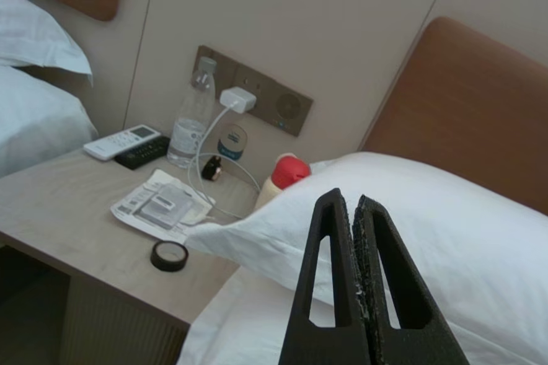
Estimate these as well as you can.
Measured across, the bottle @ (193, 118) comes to 71 millimetres.
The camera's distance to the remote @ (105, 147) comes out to 850 millimetres.
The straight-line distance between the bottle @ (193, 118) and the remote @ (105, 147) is 195 millimetres.
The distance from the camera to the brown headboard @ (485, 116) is 796 millimetres.
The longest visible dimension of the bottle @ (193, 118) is 249 millimetres.
